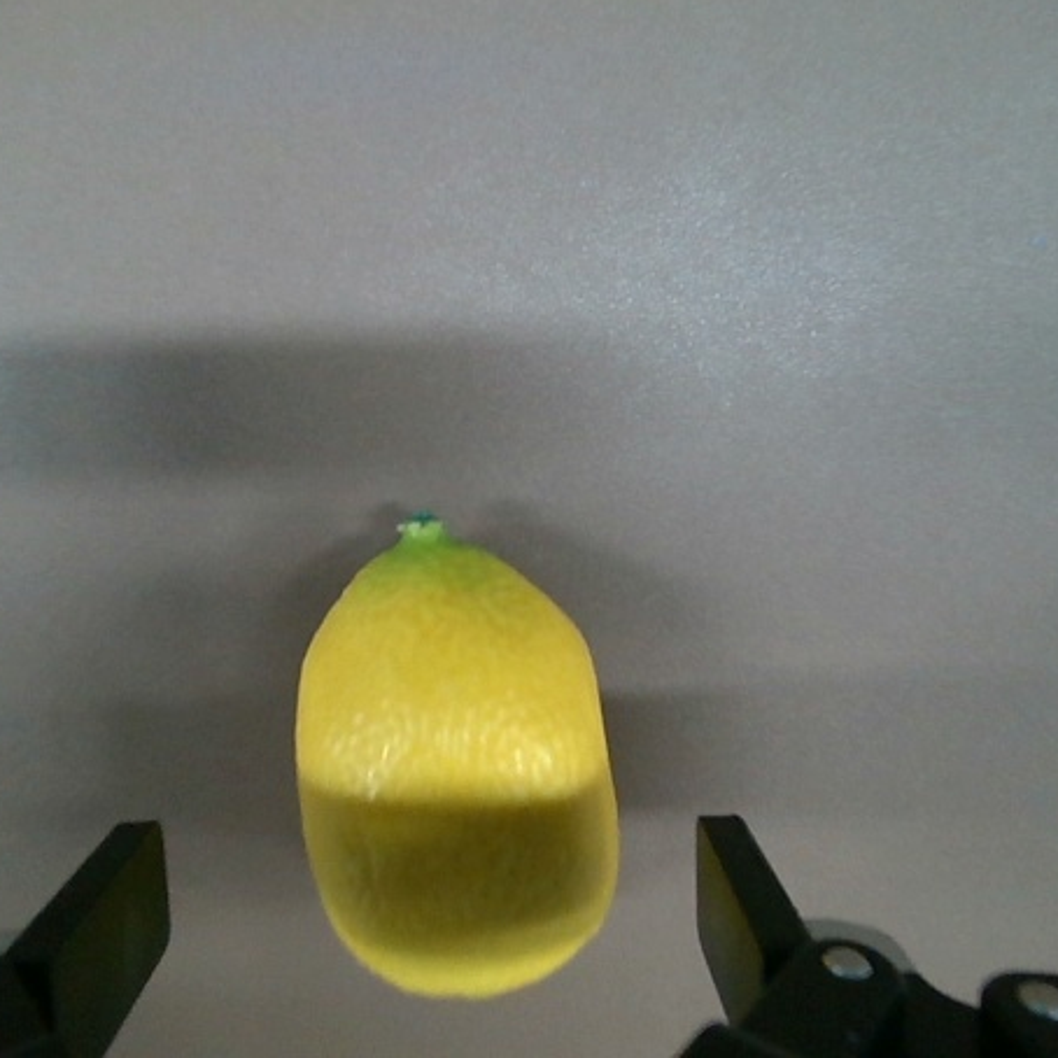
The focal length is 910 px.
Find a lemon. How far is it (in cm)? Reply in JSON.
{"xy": [453, 767], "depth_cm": 13.9}
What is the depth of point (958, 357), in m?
0.181
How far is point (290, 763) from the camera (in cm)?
19.8
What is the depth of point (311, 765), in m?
0.149
